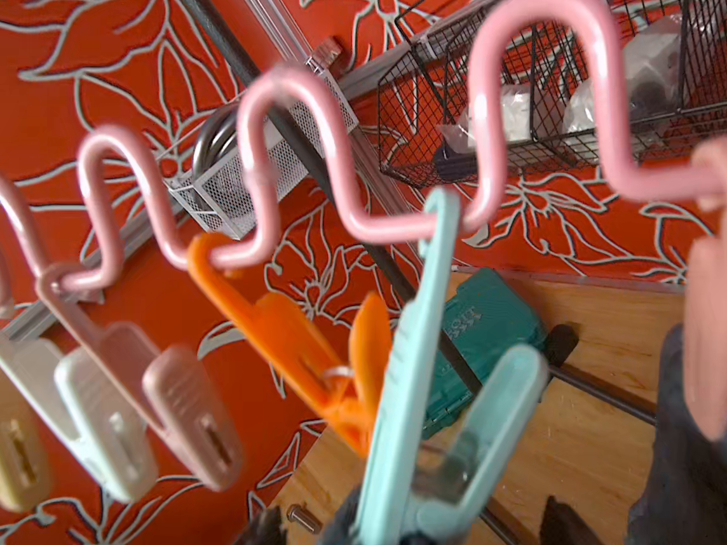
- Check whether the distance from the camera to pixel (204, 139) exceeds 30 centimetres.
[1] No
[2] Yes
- 2
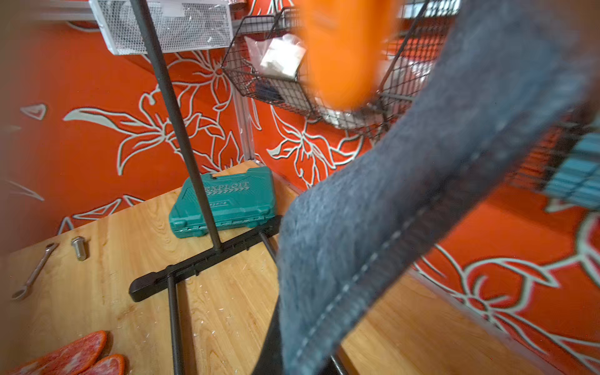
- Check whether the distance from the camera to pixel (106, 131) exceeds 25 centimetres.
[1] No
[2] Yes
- 2
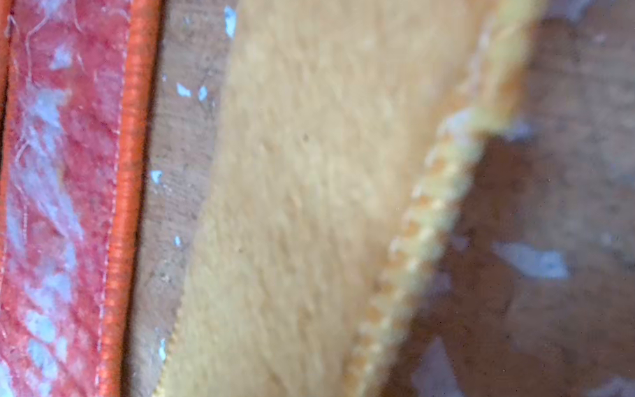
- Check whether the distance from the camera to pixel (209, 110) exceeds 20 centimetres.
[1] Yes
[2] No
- 2
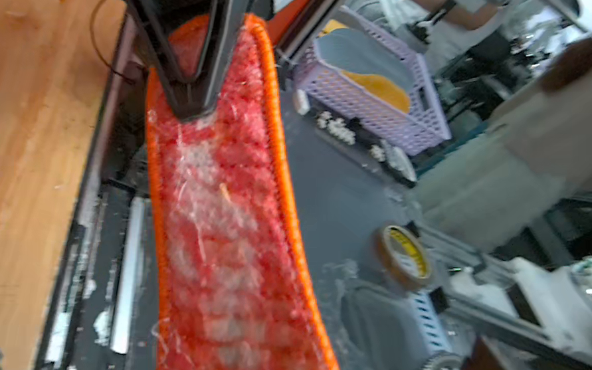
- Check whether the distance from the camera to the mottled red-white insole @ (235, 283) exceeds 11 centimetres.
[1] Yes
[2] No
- 1
